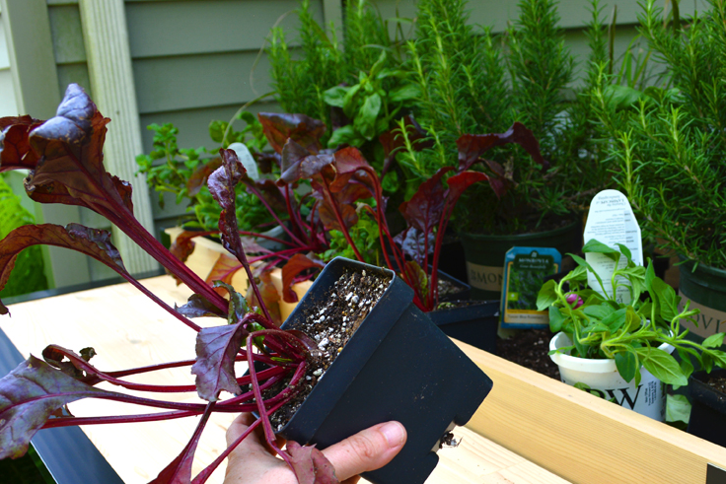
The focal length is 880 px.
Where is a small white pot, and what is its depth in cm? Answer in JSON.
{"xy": [611, 380], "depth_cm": 75.5}
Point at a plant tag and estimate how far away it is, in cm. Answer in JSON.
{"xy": [612, 234], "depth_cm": 80.9}
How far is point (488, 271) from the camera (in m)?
1.07
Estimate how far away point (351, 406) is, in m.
0.54
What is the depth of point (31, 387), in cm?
48.4
